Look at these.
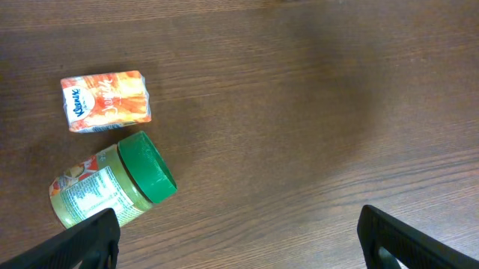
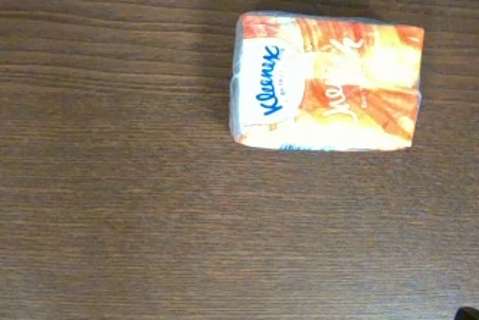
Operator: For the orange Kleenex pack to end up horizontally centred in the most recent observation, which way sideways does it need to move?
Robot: left
